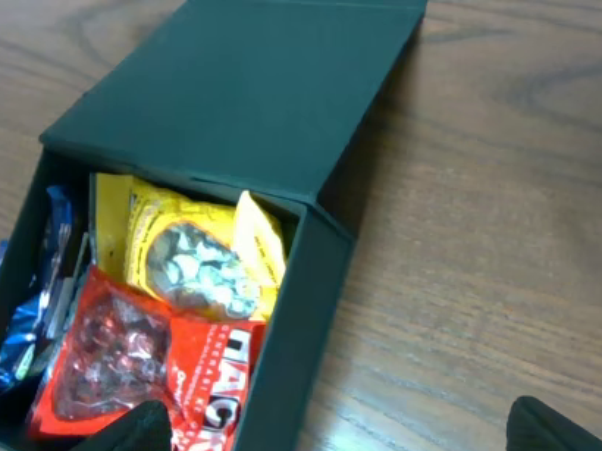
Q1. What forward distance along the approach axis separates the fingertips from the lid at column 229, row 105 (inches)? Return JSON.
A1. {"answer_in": 10}

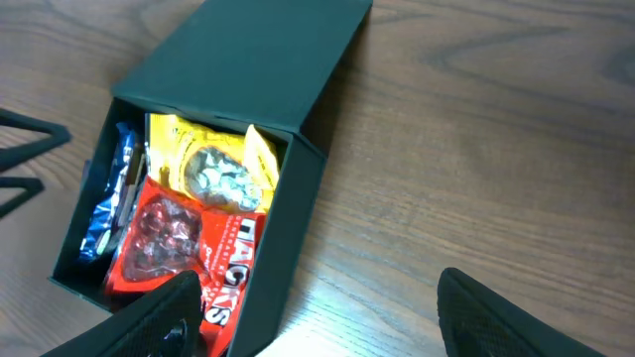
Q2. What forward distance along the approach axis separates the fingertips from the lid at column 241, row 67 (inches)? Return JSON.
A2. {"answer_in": 9}

